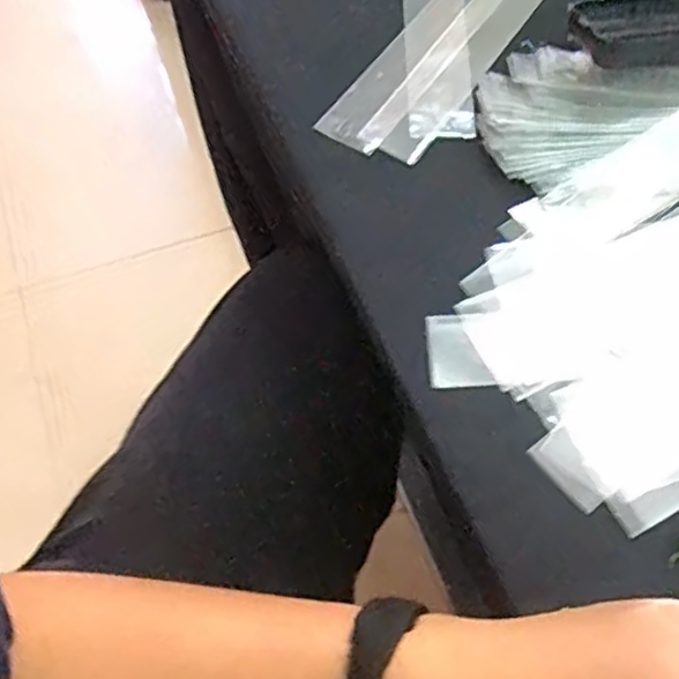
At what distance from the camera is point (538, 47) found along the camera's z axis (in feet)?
1.430

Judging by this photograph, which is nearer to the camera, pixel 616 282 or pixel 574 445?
pixel 574 445

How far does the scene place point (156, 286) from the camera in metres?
1.344

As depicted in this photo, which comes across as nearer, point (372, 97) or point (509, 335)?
point (509, 335)

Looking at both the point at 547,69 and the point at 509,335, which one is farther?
the point at 547,69

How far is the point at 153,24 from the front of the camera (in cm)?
138.4

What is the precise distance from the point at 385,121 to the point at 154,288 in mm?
988

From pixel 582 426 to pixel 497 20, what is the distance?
10.84 inches

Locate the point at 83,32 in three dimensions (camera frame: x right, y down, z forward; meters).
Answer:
(-0.460, -0.559, 1.384)

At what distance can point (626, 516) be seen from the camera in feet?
1.041

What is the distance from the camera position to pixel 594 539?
31.8cm

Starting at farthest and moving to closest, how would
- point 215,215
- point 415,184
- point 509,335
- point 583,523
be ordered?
1. point 215,215
2. point 415,184
3. point 509,335
4. point 583,523

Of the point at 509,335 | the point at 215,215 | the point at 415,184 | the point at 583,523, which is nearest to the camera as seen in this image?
the point at 583,523

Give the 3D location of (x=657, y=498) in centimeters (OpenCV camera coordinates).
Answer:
(14.8, 7.4, 32.0)

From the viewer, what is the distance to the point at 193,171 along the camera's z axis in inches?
54.54

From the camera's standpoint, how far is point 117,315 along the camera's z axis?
4.471ft

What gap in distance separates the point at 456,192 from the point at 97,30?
1201 mm

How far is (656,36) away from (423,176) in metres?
0.168

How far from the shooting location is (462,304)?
0.370 meters

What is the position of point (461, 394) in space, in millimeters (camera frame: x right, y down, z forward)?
(61, 28, 354)

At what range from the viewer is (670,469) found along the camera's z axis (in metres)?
0.326

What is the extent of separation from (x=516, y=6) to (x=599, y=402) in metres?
0.273

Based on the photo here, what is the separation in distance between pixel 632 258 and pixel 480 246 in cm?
8.3
